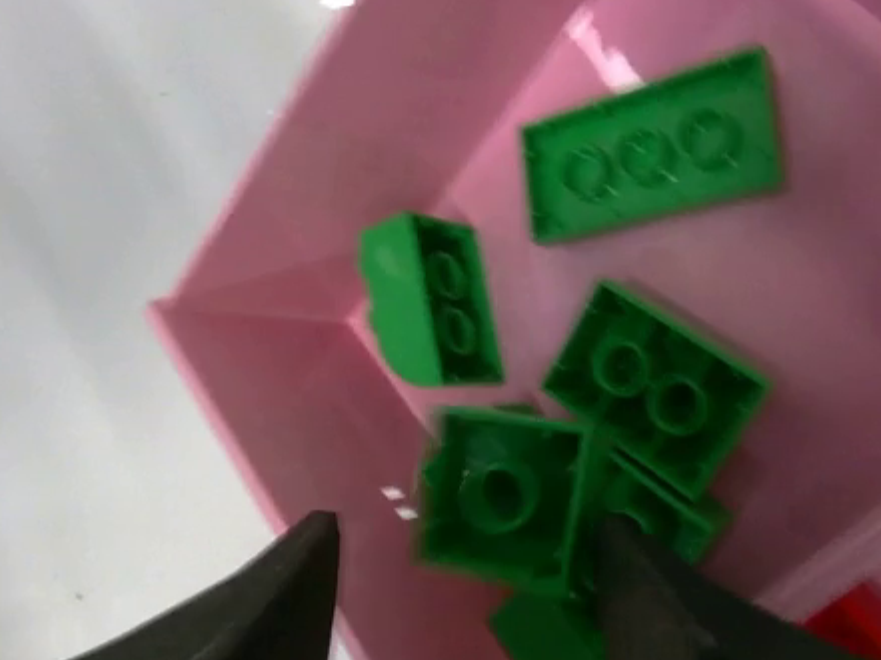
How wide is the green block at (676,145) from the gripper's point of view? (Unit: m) Probably around 0.032 m.
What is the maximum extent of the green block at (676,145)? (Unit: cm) Best guess, 6.4 cm.
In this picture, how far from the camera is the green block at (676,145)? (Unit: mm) I'd estimate 189 mm.
